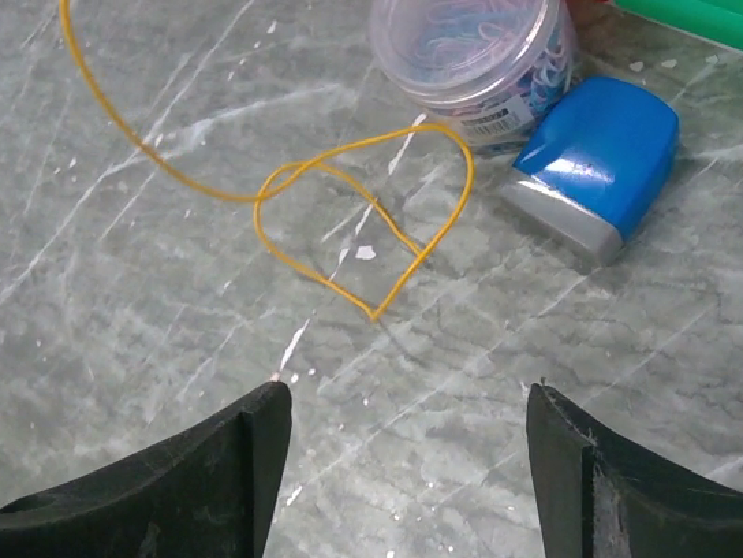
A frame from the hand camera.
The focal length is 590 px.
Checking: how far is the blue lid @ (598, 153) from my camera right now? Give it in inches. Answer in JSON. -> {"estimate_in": 7.3}
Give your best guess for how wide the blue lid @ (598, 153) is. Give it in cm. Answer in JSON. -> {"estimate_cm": 4.3}
